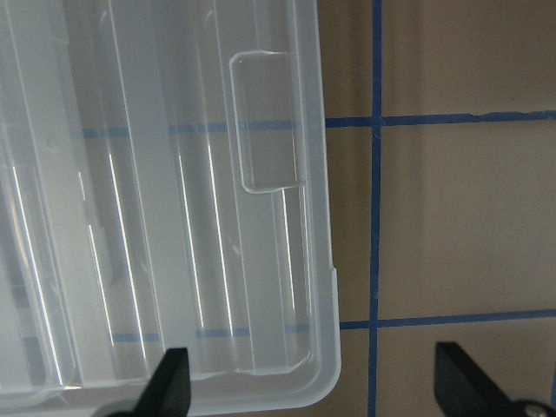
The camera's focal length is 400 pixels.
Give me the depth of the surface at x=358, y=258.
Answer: 0.469 metres
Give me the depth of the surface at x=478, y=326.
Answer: 0.494 metres
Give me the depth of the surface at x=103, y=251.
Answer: 0.451 metres
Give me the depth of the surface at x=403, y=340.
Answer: 0.494 metres
